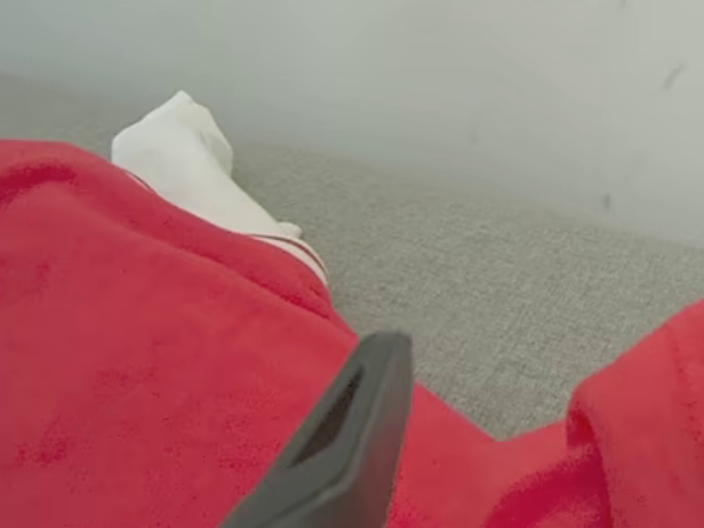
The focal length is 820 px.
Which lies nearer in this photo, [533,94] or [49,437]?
[49,437]

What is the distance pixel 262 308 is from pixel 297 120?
36.4 cm

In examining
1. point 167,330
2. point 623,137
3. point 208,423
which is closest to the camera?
point 208,423

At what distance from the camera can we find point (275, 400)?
214mm

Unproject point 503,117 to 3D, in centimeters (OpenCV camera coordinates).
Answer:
(9.0, -8.9, 49.3)

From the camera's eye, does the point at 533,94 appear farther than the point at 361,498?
Yes

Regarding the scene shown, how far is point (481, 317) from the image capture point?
262 millimetres

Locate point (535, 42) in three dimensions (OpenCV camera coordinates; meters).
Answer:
(0.101, -0.125, 0.455)

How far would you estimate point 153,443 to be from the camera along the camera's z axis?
0.217 metres

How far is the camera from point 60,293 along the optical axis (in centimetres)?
25.7

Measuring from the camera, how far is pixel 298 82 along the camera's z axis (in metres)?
0.563

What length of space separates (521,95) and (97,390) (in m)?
0.322

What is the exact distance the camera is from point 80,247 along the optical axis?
0.863ft

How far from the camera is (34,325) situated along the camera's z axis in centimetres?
25.3

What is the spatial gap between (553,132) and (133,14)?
29.7 centimetres

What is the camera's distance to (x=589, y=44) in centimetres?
43.8

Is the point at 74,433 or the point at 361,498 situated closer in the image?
the point at 361,498

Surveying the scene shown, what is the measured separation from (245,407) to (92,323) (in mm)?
56

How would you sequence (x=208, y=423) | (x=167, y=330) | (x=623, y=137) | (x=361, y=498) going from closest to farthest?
(x=361, y=498) < (x=208, y=423) < (x=167, y=330) < (x=623, y=137)

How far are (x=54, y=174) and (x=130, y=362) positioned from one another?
0.245 ft

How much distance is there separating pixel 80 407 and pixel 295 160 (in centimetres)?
17.2

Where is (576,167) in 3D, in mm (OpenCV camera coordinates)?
(133, -60, 482)

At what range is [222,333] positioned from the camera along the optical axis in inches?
9.16
